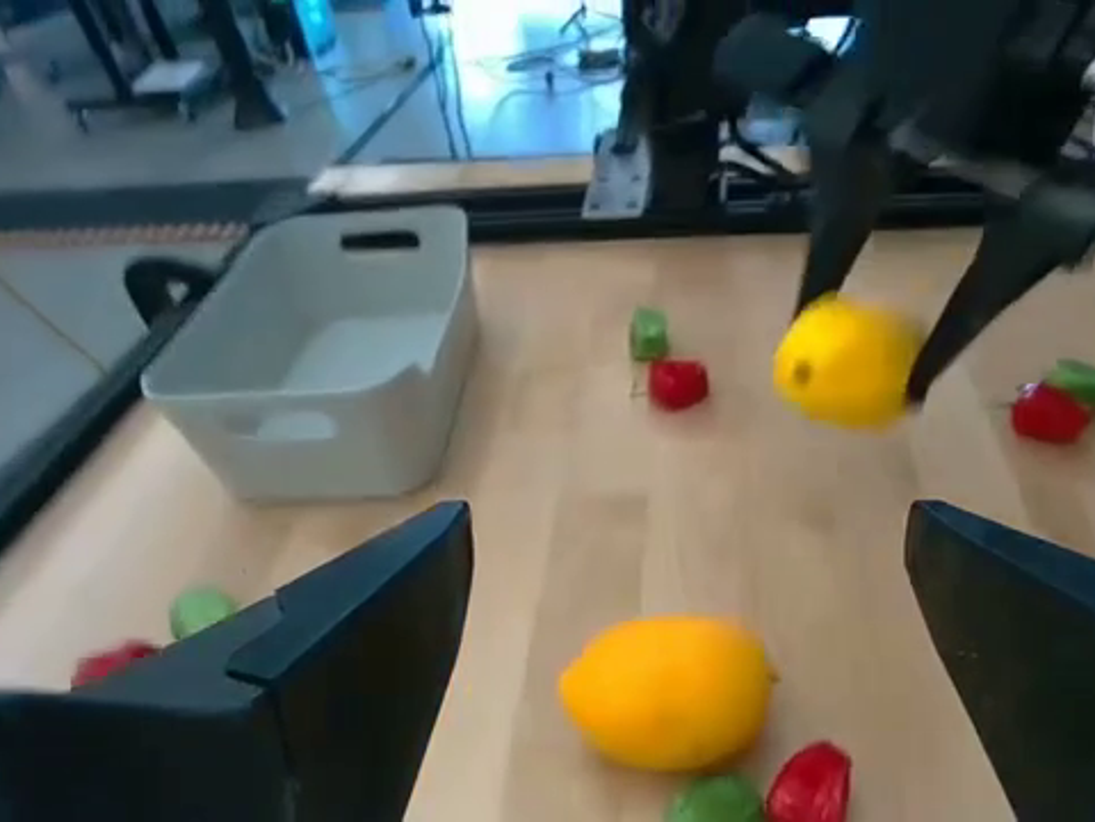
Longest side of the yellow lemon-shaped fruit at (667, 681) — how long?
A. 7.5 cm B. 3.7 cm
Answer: A
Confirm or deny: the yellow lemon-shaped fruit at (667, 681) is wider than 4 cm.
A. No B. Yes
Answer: B
